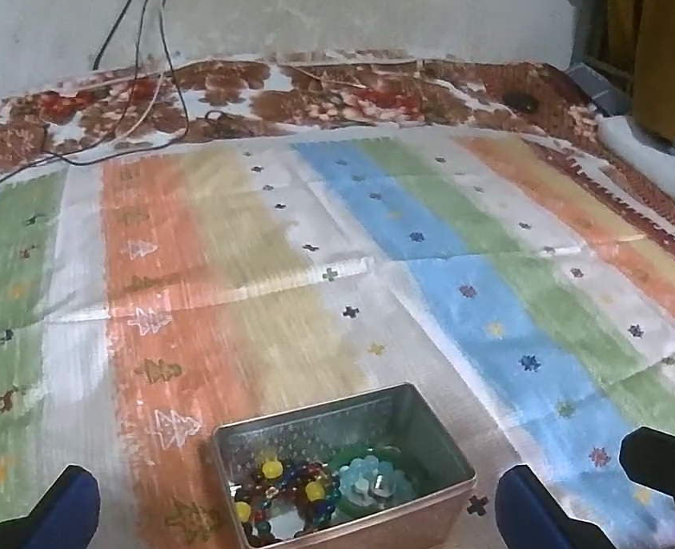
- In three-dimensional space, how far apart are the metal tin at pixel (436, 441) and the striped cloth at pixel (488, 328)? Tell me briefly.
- Looks like 0.219 meters.
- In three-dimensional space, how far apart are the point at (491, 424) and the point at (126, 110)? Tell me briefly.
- My estimate is 0.877 meters.
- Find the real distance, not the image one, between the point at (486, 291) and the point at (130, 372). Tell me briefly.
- That's roughly 0.383 meters.
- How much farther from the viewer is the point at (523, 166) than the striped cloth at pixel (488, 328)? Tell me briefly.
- About 0.416 meters.
